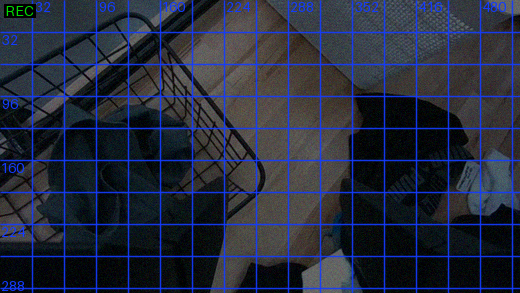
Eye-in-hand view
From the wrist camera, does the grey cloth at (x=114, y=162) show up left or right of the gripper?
It's left for the grey cloth at (x=114, y=162).

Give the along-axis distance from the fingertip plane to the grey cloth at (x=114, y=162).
13.5 cm or so.

